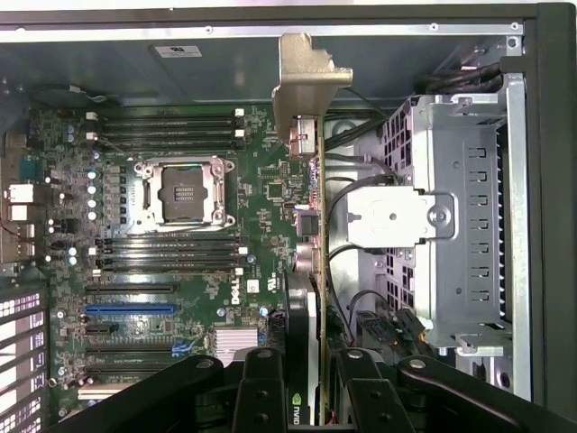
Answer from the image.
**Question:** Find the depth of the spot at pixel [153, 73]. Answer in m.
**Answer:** ~0.29 m.

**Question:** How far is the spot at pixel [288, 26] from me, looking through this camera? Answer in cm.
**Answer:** ~21 cm.

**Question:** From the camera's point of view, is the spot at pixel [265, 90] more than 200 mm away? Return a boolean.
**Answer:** True

